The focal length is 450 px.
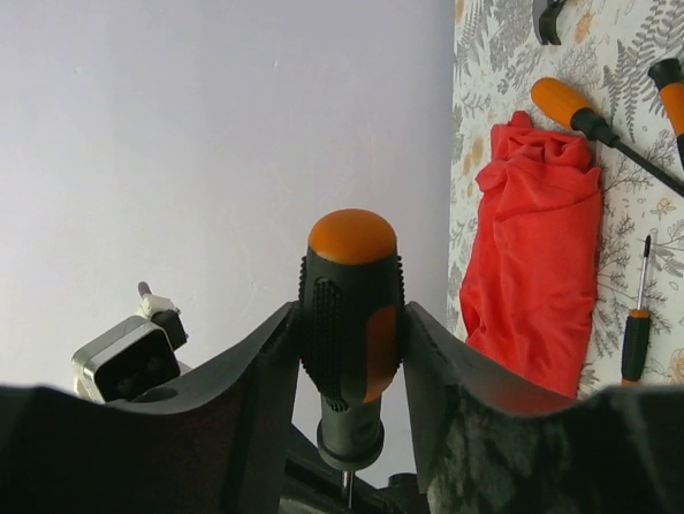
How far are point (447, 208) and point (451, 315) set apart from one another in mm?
182

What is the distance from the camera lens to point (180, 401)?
2.73 inches

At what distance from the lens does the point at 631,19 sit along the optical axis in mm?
295

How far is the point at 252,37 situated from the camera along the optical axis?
0.71 metres

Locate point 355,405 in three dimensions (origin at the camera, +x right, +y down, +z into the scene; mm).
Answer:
(4, 45, 136)

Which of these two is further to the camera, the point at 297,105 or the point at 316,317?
the point at 297,105

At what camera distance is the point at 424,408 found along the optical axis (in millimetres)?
93

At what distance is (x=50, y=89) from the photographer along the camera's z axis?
2.262 ft

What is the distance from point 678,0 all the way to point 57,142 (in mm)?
774

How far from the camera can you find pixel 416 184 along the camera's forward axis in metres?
0.74

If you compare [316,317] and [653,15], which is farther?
[653,15]

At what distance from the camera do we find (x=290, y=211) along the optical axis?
73.2 cm

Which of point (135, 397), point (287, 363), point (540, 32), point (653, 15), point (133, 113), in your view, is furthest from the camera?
point (133, 113)

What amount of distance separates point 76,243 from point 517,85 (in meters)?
0.67

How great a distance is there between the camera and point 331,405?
0.462 ft

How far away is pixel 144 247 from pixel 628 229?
0.66 m

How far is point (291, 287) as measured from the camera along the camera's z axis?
0.74 metres

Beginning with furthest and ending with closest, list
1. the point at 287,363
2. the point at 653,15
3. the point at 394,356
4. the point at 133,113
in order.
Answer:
the point at 133,113, the point at 653,15, the point at 394,356, the point at 287,363

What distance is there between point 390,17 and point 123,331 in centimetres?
66.9

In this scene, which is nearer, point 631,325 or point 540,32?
point 631,325

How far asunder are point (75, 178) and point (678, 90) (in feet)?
2.49

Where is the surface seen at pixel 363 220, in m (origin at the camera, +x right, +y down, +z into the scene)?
(0.006, -0.009, 0.115)

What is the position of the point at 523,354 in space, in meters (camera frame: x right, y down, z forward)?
(0.158, 0.085, 0.388)
